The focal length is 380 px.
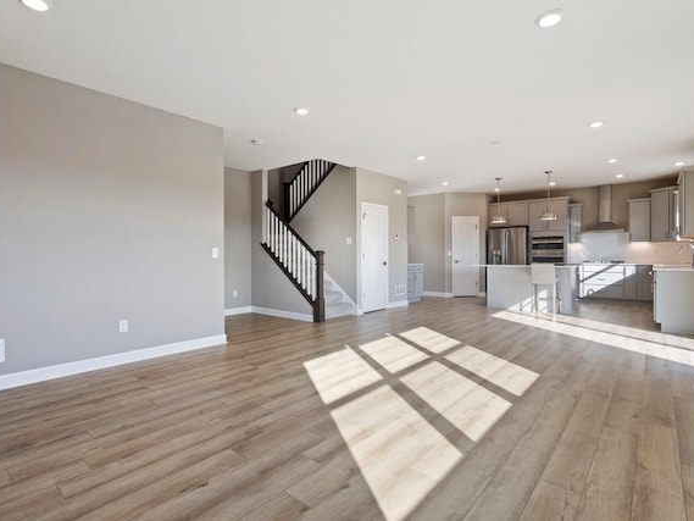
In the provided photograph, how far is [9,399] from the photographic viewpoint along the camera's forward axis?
295cm

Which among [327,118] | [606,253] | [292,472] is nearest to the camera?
[292,472]

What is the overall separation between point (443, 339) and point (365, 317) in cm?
195

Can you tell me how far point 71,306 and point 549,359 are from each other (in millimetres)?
4794

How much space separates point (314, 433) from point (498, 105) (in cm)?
377

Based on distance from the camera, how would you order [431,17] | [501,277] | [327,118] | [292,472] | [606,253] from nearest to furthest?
1. [292,472]
2. [431,17]
3. [327,118]
4. [501,277]
5. [606,253]

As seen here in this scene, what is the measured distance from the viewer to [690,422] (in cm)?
257

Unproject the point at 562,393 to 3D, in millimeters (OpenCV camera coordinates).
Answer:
(1722, 1062, 3082)

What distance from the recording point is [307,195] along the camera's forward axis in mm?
7786

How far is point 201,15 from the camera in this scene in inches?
101

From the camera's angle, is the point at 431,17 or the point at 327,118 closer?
the point at 431,17

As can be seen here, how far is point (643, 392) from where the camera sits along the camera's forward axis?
10.3 feet

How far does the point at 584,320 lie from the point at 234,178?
21.7 ft

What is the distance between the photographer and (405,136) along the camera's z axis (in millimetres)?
5214

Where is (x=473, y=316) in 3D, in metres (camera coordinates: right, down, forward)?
(2.22, 0.98, 6.72)

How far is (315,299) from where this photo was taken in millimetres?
6307

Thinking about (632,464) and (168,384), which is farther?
(168,384)

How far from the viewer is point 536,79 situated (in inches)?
141

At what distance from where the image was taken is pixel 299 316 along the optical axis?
6.56 m

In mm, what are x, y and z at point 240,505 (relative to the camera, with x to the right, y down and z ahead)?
(-476, 1098, 1698)

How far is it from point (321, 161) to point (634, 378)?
20.1ft

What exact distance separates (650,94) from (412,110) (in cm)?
237

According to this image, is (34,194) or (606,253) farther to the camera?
(606,253)
